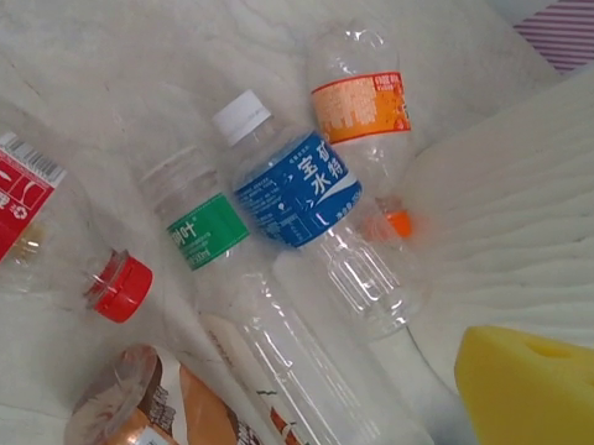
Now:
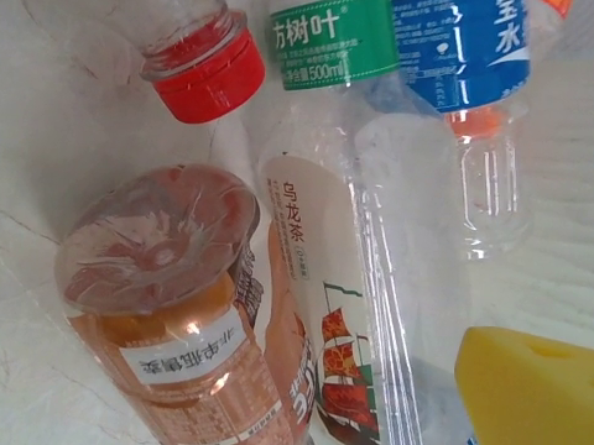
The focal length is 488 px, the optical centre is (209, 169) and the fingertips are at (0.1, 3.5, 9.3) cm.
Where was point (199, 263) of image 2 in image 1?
[128, 407]
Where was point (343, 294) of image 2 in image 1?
[268, 396]
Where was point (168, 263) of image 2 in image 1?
[116, 412]
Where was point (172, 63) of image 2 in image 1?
[96, 294]
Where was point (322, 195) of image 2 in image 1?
[225, 334]
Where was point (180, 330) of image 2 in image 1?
out of view
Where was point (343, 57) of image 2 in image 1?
[206, 245]
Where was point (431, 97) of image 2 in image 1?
[292, 236]
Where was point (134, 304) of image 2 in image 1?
[91, 443]
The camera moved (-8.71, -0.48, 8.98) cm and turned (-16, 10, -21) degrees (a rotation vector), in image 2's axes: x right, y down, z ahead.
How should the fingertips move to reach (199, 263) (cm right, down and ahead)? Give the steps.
In image 1: (128, 407)
Lens distortion: small
With the camera's turn undone = (128, 407) rotated by (16, -10, 21) degrees = (-7, 209)
Shift in x = -7 - 199 = -206 px
Pixels from centre = -7 - 209 = -216 px
Depth = (focal length * move right - pixels from centre * move ahead) / shift = (488 * (-8.71) - (-216) * 8.98) / (-206) = (-4250.48 - (-1939.68)) / (-206) = -2310.8 / (-206) = 11.2 cm
Right of the camera = (x - centre x) * depth / focal length = (199 - 209) * 11.2 / 488 = -0.2 cm
Down from the camera = (y - centre y) * depth / focal length = (263 - 169) * 11.2 / 488 = 2.2 cm
Offset = (right, down, depth) - fingertips = (-0.2, 2.2, 11.2) - (0.1, 3.5, 9.3) = (-0.3, -1.3, 1.9) cm
Would the fingertips close on that exact spot? no
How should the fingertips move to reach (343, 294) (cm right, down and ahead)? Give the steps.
In image 1: (268, 396)
Lens distortion: small
With the camera's turn undone = (268, 396) rotated by (16, -10, 21) degrees = (127, 240)
Shift in x = 127 - 343 = -216 px
Pixels from centre = 127 - 209 = -82 px
Depth = (focal length * move right - pixels from centre * move ahead) / shift = (488 * (-8.71) - (-82) * 8.98) / (-216) = (-4250.48 - (-736.36)) / (-216) = -3514.12 / (-216) = 16.3 cm
Right of the camera = (x - centre x) * depth / focal length = (343 - 209) * 16.3 / 488 = 4.5 cm
Down from the camera = (y - centre y) * depth / focal length = (294 - 169) * 16.3 / 488 = 4.2 cm
Offset = (right, down, depth) - fingertips = (4.5, 4.2, 16.3) - (0.1, 3.5, 9.3) = (4.4, 0.7, 7.0) cm
Would the fingertips close on that exact spot? no
